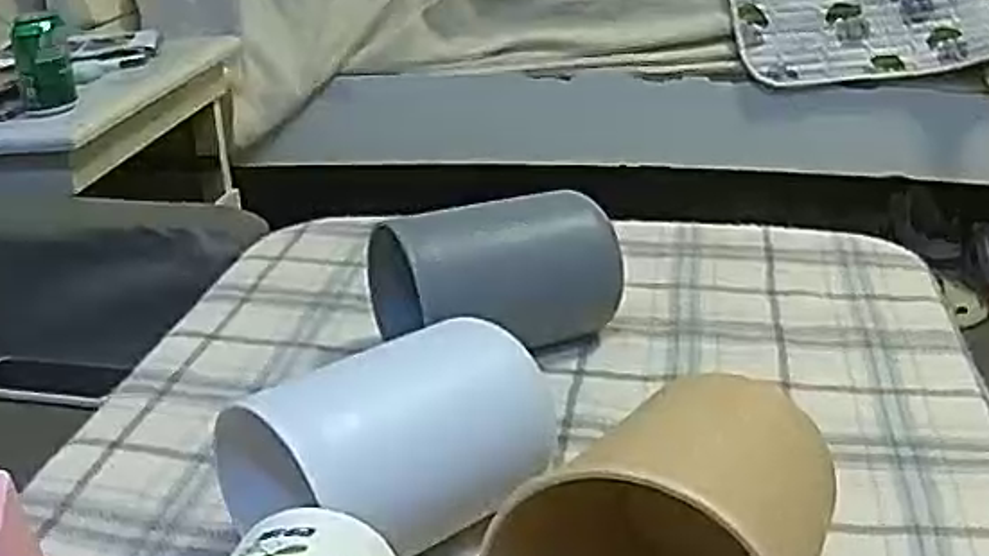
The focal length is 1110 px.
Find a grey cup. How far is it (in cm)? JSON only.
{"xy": [492, 266], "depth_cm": 46.9}
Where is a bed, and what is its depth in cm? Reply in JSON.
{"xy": [711, 33], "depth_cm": 144.5}
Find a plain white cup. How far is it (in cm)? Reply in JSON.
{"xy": [386, 427], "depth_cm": 34.4}
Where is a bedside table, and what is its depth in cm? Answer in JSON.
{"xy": [99, 103], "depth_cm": 119.7}
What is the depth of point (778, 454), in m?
0.297
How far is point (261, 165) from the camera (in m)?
1.648
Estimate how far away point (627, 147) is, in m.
1.516
